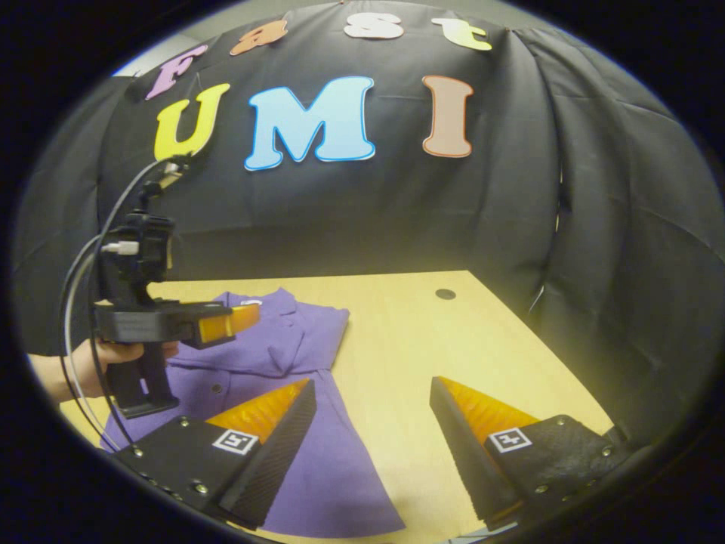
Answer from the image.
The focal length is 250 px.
The distance from the camera to the shirt located at (313, 326) is 44 cm.
The distance between the lens and the spot at pixel (415, 435) is 24 cm.
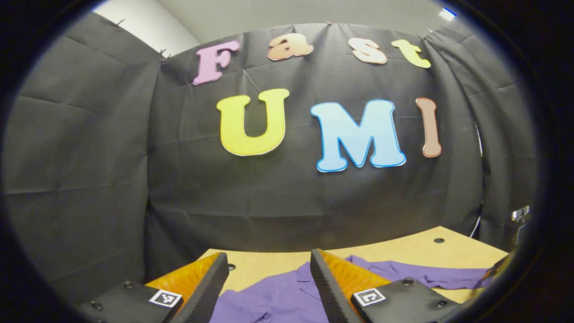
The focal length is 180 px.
The distance from the camera to the spot at pixel (392, 112) is 66 cm.
The distance between the lens and the spot at pixel (344, 243) is 70 cm.
